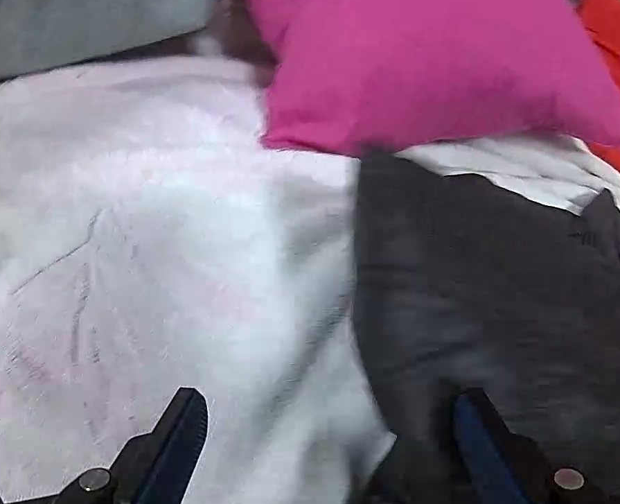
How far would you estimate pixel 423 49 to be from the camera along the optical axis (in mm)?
264

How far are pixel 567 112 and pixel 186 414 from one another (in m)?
0.367

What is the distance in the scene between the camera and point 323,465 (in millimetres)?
157

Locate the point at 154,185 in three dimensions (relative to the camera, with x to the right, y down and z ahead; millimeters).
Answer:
(-89, -39, 230)

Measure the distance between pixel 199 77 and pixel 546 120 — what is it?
0.293 m

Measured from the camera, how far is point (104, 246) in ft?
0.643

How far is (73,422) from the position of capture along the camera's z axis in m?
0.140

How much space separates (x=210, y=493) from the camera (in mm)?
137

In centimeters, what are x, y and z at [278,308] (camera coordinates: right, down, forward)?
(-1.5, 2.7, 20.1)

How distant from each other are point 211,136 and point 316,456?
8.18 inches

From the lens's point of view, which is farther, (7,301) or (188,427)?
(7,301)

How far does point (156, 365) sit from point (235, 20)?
0.323 m

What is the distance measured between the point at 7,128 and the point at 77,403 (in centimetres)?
20.6

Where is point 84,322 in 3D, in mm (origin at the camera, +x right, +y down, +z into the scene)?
(-100, 30, 168)

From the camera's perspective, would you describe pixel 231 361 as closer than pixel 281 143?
Yes

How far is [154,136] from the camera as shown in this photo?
0.259m

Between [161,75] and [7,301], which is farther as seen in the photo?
[161,75]

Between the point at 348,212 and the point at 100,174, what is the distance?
0.493ft

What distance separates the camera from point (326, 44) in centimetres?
26.5

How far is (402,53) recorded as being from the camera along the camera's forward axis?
26.2 centimetres

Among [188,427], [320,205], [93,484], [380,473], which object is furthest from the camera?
[320,205]

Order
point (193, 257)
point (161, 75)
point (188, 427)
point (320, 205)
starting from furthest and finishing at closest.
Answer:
point (161, 75) > point (320, 205) > point (193, 257) > point (188, 427)

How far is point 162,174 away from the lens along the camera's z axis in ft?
0.779
